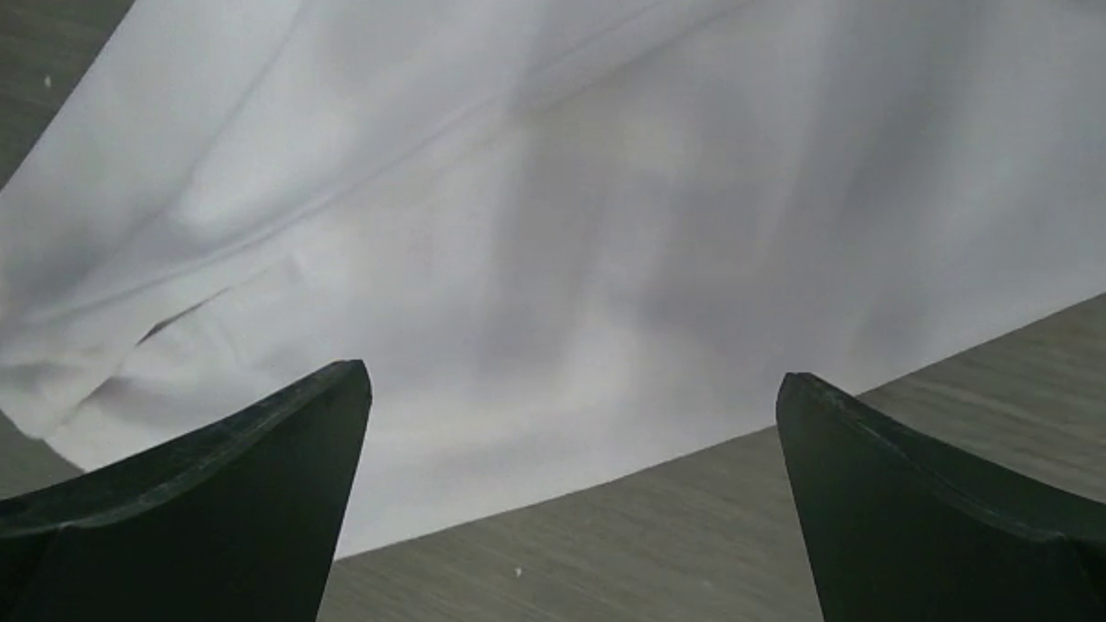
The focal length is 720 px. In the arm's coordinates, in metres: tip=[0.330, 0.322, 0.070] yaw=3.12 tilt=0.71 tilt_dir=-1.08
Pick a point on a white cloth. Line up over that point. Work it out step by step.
White cloth: at (589, 144)
Going straight down, the gripper lands at: (642, 321)
Error right in the picture ~ -0.015 m
Error up in the picture ~ 0.047 m
Picture right, in the arm's axes = (cos(yaw), sin(yaw)) = (cos(3.12), sin(3.12)) = (-1.000, 0.022)
Picture up, in the arm's axes = (-sin(yaw), cos(yaw)) = (-0.022, -1.000)
Move = error right * picture right + error up * picture up = -0.015 * (-1.000, 0.022) + 0.047 * (-0.022, -1.000) = (0.014, -0.047) m
Goal = tip + move = (0.330, 0.322) + (0.014, -0.047) = (0.344, 0.275) m
Length of the move = sqrt(0.014**2 + (-0.047)**2) = 0.049 m
Lined up before moving (within 0.02 m)? 0.049 >= 0.02, so no
